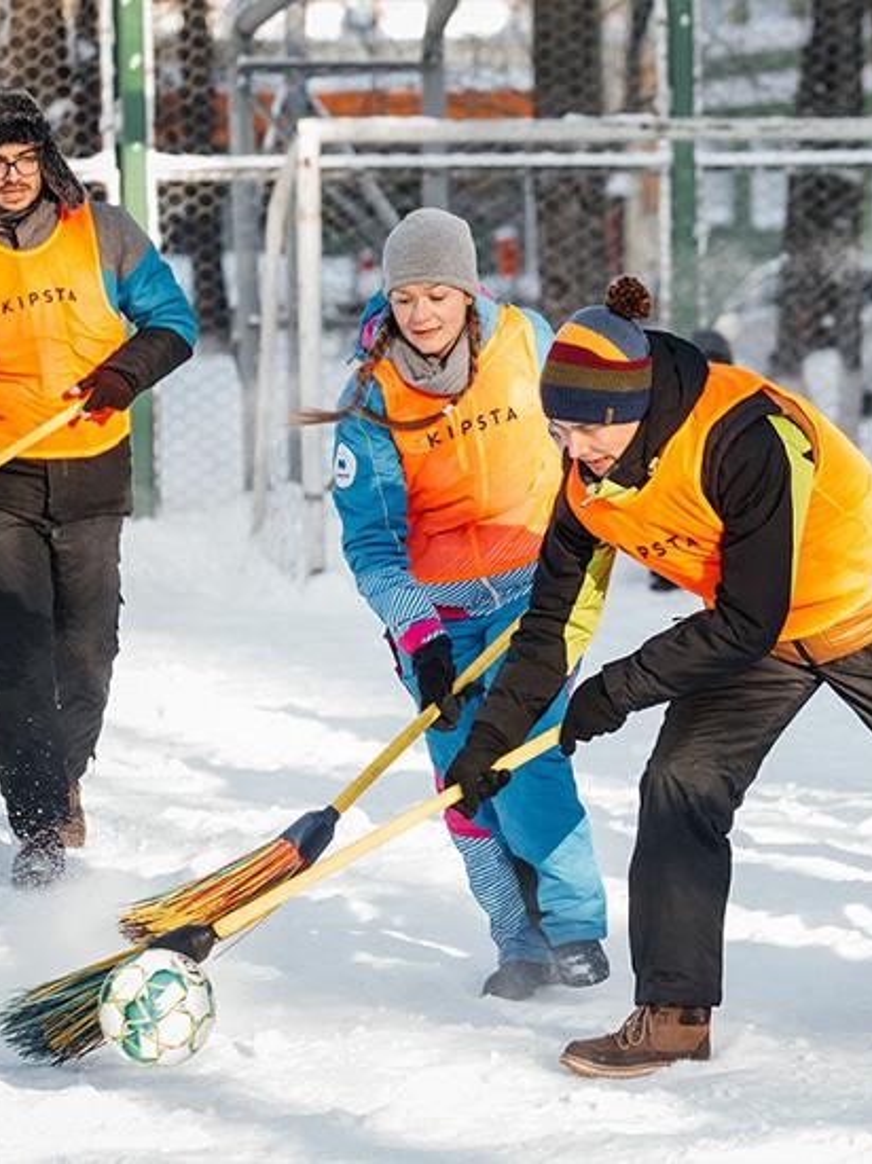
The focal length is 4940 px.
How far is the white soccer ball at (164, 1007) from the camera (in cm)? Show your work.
Endpoints: (160, 948), (160, 1066)
Physical size ≈ 20.7 cm
Size in pixels = 1066 - 948 = 118 px
Distance = focal length * physical size / size in pixels = 4940 * 20.7 / 118 = 866.6 cm
